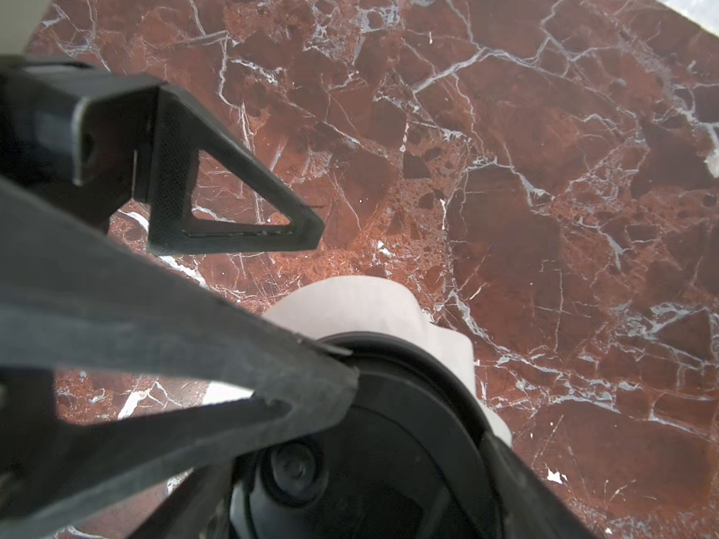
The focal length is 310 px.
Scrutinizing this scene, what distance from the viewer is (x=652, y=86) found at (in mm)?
293

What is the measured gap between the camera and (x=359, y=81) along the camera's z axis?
31.1cm

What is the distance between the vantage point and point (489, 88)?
302 millimetres

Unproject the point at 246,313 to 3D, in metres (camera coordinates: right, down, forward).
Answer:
(-0.023, 0.008, 0.063)

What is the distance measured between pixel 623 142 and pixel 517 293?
0.166 meters

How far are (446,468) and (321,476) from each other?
0.110 ft

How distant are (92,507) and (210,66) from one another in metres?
0.369

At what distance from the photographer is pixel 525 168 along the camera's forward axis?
28.9 cm

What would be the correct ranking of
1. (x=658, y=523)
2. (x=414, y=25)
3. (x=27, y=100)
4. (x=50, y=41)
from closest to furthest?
(x=27, y=100) → (x=658, y=523) → (x=414, y=25) → (x=50, y=41)

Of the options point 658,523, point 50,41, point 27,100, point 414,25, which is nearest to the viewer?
point 27,100

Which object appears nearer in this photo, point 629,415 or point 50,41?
point 629,415

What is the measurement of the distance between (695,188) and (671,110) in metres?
0.071

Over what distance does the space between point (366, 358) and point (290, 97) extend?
29.4 cm

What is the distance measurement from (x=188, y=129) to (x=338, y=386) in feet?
0.362

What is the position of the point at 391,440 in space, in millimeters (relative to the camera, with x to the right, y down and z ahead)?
(9, 43, 85)

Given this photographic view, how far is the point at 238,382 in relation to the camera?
0.062 meters

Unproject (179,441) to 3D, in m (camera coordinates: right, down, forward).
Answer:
(-0.039, 0.035, 0.067)

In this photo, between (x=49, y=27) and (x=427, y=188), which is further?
(x=49, y=27)

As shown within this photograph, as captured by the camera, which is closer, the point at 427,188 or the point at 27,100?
the point at 27,100

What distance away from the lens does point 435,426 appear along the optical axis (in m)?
0.085

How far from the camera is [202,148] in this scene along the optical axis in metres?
0.127

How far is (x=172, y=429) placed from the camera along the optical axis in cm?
6.9

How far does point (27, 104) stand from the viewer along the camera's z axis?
0.240ft
